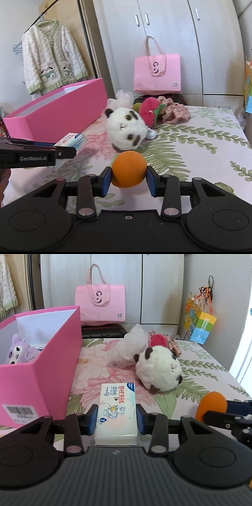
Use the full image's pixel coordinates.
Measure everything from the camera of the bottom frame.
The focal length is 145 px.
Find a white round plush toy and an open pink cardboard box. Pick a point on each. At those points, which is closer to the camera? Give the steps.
White round plush toy: pixel (160, 372), depth ≈ 20.9 cm
Open pink cardboard box: pixel (16, 388), depth ≈ 12.2 cm
Comparison: 12.2 < 20.9
Closer: open pink cardboard box
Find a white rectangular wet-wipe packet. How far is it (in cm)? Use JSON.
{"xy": [116, 411], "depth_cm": 14.0}
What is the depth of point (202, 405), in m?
0.166
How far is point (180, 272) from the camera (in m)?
0.832
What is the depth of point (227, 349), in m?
0.579
